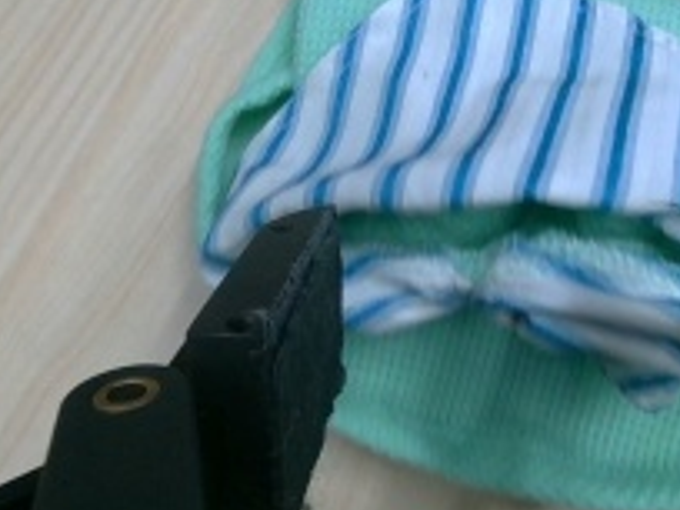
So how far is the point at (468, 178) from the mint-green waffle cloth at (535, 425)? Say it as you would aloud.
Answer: fifty-nine millimetres
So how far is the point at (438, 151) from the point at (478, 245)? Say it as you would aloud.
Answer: twenty-two millimetres
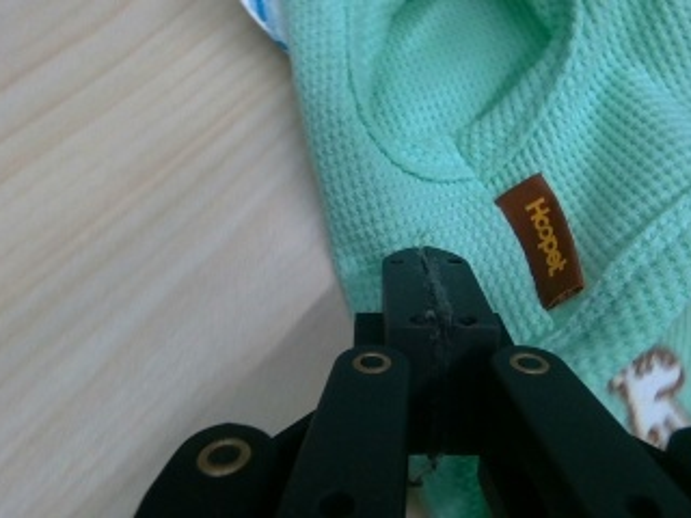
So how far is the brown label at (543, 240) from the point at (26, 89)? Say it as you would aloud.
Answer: one hundred forty-four millimetres
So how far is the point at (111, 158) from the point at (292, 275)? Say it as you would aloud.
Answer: fifty-nine millimetres
